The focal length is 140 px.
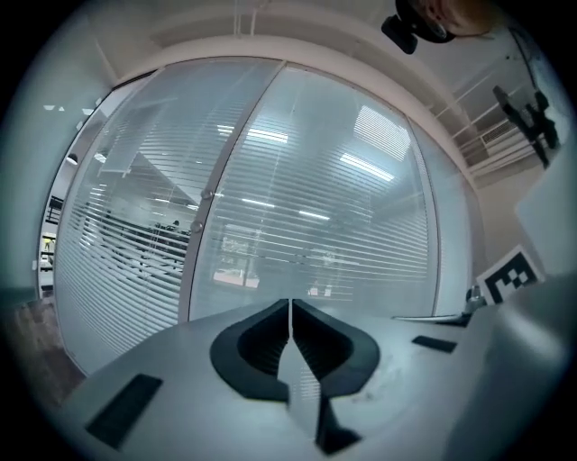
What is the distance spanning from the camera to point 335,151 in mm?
489

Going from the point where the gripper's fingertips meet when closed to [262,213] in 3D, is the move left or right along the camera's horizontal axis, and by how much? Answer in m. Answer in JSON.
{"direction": "left", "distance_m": 0.088}

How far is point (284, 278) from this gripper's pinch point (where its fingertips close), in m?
0.283

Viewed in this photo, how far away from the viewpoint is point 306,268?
39.3 cm

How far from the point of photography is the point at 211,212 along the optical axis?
37.4 centimetres

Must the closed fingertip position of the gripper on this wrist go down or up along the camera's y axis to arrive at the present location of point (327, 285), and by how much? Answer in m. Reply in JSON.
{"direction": "down", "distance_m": 0.116}

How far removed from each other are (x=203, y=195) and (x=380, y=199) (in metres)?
0.645

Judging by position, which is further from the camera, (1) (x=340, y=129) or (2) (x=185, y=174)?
(1) (x=340, y=129)

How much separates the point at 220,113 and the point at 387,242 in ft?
2.853

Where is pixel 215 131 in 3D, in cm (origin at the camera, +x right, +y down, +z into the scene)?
(-28.7, -39.2, 42.2)

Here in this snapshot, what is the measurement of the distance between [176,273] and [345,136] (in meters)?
0.832

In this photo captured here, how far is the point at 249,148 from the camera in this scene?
0.430 metres

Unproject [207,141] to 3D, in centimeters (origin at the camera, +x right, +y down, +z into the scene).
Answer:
(-30.5, -33.5, 41.0)

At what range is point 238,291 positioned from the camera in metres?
0.352

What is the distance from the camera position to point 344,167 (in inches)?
18.98

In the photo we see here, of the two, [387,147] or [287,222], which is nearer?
[287,222]

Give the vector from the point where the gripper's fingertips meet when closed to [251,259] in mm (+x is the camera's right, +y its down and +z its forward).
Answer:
(-114, 28, 264)

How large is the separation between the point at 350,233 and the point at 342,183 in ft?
0.615

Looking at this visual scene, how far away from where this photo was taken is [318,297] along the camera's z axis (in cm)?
38.4

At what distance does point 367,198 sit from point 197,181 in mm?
606

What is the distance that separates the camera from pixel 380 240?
1.487 feet

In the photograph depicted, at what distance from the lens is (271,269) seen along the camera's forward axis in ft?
1.240

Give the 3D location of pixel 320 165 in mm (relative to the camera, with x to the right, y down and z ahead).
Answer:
(114, -242, 463)

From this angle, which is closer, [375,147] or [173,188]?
[173,188]

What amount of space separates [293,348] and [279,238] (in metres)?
0.347
